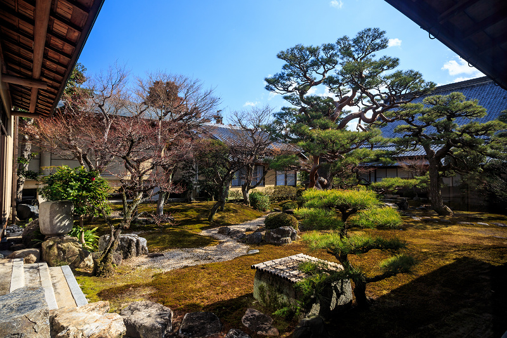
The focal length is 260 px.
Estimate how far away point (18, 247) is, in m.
6.074
